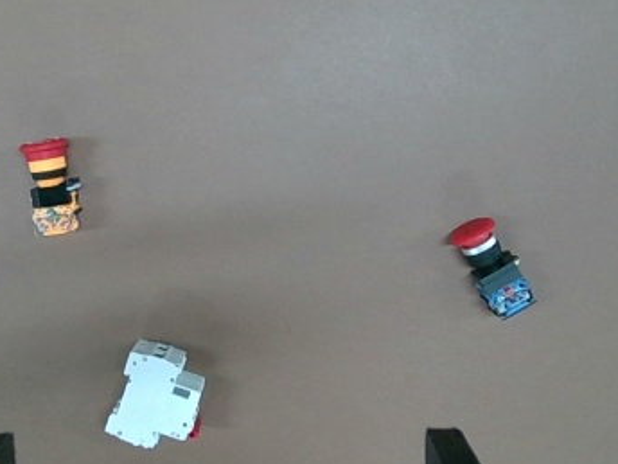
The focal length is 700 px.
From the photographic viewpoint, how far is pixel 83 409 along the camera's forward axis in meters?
0.61

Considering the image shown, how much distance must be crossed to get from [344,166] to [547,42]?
0.19m

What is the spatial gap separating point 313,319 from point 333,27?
24.4cm

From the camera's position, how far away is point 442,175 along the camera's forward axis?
1.919ft

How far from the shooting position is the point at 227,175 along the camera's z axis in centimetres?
57.8

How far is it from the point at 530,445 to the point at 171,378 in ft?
1.04

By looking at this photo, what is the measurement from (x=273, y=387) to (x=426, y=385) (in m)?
0.13

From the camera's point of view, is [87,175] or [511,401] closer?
[87,175]

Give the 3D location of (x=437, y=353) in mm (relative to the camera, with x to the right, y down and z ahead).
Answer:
(109, 103, 609)

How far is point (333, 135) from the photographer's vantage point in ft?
1.89

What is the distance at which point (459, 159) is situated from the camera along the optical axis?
0.58 m

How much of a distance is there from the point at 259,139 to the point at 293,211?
2.62 inches

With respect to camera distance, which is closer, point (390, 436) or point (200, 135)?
point (200, 135)

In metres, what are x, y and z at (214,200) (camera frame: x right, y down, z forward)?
(-0.080, -0.027, 0.581)

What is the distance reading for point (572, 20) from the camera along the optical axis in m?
0.57

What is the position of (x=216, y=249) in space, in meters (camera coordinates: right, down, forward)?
(-0.079, 0.014, 0.588)

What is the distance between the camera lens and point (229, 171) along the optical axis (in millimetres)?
578

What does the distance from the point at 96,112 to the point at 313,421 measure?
324 mm

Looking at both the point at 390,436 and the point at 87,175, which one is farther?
the point at 390,436

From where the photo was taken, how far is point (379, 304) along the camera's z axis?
23.65 inches

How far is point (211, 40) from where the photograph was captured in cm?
56.0
